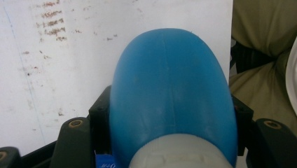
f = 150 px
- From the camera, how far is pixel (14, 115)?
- 244 millimeters.
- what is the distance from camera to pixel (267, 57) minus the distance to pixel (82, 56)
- 151 millimeters.
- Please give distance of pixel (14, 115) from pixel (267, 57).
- 534 millimeters.
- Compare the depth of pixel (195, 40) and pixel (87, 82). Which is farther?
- Pixel (87, 82).
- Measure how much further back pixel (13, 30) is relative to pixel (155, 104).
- 143 millimeters.
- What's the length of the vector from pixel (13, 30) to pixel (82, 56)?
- 101 millimeters.
